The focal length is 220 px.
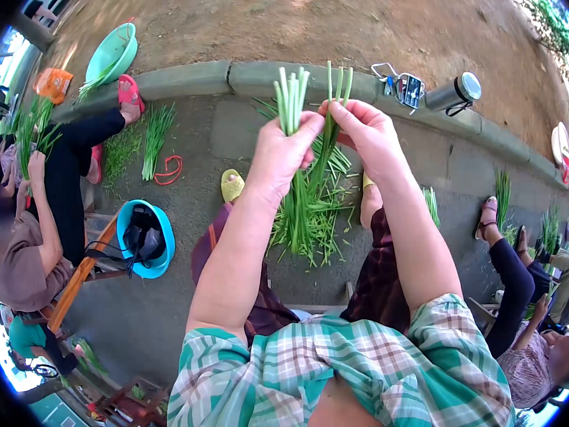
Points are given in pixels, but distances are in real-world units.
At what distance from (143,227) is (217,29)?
0.90 meters

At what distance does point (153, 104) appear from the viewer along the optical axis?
2.574ft

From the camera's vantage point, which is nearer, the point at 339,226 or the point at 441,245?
the point at 441,245

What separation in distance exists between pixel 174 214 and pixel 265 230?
2.339ft

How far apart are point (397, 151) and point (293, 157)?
0.13 m

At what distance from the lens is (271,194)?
0.25 m

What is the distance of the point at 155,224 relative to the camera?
79.3 centimetres

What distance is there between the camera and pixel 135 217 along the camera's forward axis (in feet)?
2.52

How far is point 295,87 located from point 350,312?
44.0 cm

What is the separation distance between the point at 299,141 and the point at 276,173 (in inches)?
1.98

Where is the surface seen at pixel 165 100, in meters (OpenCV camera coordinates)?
(-0.537, -0.494, 0.774)

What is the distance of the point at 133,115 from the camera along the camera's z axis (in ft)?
2.33

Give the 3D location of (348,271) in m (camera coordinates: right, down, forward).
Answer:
(0.249, 0.230, 0.816)

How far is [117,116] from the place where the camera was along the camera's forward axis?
2.118 ft

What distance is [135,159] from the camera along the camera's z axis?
0.83m

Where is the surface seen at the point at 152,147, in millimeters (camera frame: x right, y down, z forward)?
(-570, -275, 783)

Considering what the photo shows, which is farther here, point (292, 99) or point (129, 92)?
point (129, 92)

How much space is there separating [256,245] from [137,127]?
0.98 meters

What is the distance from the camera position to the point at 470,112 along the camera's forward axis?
59.1 centimetres

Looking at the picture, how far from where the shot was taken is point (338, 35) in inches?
25.07
